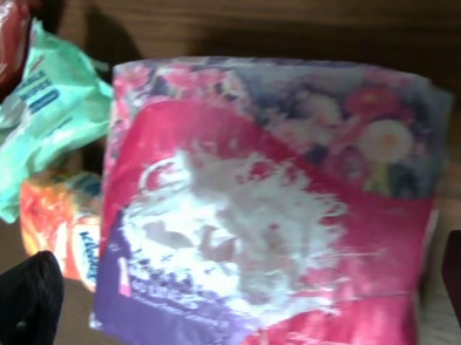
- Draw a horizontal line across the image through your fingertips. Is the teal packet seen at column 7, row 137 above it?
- Yes.
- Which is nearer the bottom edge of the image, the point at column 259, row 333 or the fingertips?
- The point at column 259, row 333 is nearer the bottom of the image than the fingertips.
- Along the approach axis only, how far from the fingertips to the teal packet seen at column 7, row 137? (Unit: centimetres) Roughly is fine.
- Estimated 11 cm.
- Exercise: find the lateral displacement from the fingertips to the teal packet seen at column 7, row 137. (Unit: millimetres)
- Close to 128 mm left.
